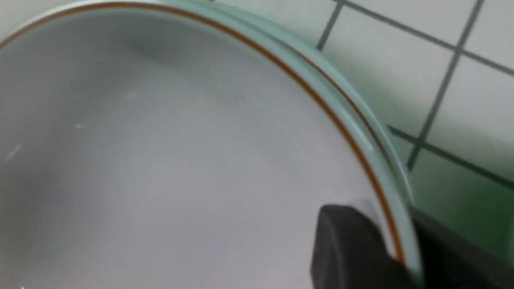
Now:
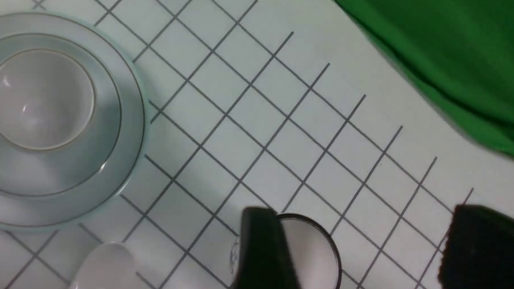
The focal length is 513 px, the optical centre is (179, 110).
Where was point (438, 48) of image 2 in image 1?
out of view
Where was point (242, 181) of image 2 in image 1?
out of view
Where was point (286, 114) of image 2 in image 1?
out of view
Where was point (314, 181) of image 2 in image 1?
out of view
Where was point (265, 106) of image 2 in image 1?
out of view
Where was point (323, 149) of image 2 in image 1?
out of view
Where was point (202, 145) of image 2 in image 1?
out of view
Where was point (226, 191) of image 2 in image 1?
out of view
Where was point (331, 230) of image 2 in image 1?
out of view
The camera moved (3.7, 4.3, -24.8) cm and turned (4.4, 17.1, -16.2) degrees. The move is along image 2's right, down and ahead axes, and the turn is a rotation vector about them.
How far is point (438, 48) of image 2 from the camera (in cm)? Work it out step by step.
Same point in image 1: out of view, so can't triangulate
Depth by eye ≈ 50.3 cm
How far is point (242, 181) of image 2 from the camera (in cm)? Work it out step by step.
Same point in image 1: out of view, so can't triangulate
Depth by eye ≈ 46.3 cm
